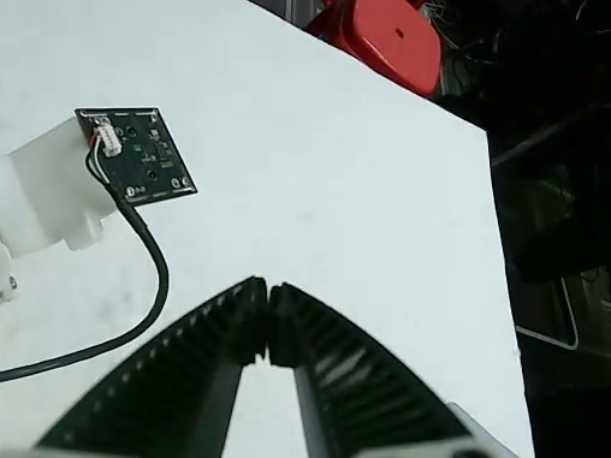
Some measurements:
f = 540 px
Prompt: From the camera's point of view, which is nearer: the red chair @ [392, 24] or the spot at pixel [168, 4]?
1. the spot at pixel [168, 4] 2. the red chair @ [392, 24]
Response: 1.

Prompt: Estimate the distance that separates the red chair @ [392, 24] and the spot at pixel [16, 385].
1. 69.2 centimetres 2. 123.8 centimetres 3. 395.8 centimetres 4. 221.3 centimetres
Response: 2.

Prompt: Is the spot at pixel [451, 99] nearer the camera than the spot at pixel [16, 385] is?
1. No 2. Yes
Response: 1.

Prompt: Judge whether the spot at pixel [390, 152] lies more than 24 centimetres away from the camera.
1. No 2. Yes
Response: 2.

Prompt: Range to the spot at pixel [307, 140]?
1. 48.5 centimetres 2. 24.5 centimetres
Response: 1.

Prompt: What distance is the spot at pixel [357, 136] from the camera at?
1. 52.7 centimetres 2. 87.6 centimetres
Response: 1.

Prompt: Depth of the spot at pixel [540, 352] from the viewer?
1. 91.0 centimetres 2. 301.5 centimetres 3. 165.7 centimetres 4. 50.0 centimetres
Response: 3.

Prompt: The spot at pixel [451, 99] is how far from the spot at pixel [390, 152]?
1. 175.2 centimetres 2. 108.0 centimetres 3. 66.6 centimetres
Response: 1.

